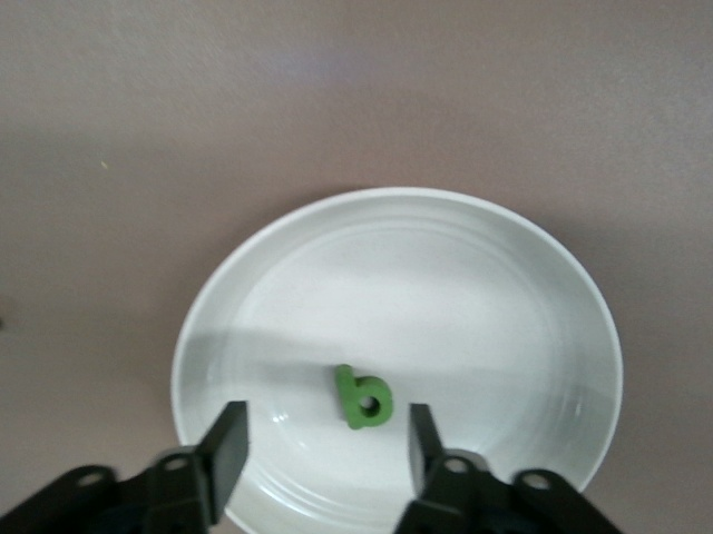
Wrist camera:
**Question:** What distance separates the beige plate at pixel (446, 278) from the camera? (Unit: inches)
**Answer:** 7.7in

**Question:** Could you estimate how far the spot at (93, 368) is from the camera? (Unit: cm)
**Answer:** 21.6cm

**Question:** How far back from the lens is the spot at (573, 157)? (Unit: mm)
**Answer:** 185mm

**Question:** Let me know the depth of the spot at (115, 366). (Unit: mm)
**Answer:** 215mm

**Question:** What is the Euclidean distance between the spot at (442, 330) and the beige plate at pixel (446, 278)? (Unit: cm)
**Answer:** 2.6cm

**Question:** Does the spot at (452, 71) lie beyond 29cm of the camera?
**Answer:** no

